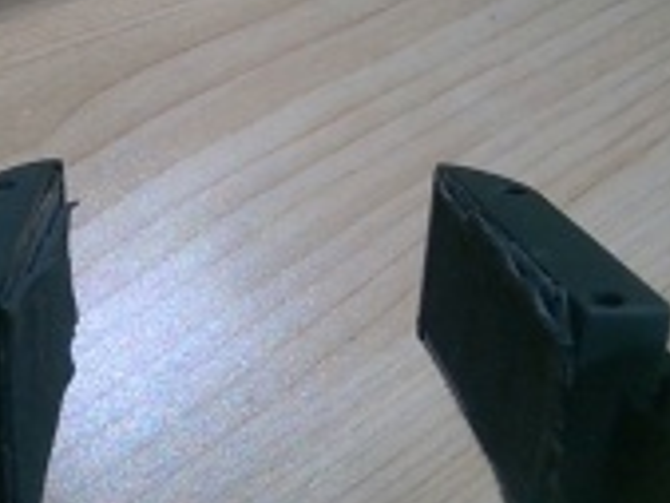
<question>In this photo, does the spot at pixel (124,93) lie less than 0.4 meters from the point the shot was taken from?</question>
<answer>Yep.</answer>
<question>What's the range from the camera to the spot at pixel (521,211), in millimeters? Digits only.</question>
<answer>99</answer>
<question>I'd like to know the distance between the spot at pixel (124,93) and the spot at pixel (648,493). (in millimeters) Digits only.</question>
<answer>128</answer>
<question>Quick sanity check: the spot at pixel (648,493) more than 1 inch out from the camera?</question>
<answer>Yep.</answer>
